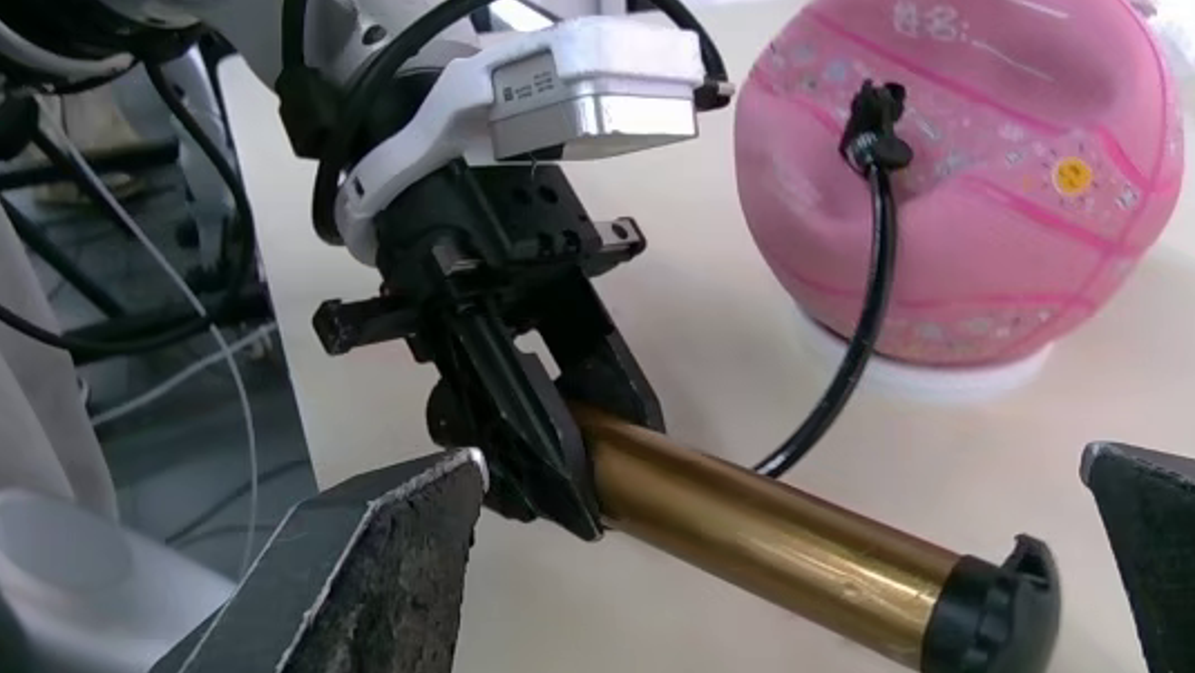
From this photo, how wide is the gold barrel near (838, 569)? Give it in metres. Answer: ~0.027 m
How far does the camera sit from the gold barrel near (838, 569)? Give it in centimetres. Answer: ~20.8 cm
